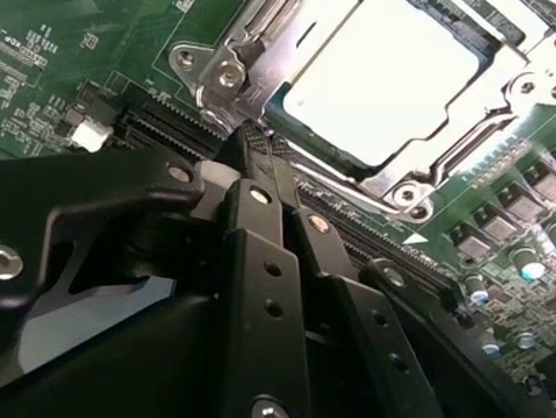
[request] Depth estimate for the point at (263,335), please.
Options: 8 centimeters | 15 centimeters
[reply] 8 centimeters
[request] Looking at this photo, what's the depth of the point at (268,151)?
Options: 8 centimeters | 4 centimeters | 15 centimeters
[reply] 15 centimeters
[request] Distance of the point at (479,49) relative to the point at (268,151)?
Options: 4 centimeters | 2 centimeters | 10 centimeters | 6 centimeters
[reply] 6 centimeters
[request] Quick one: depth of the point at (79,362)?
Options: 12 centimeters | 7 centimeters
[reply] 7 centimeters
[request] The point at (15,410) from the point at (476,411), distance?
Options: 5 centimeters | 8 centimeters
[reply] 8 centimeters
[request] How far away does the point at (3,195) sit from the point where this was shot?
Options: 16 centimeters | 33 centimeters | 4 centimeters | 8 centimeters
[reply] 8 centimeters
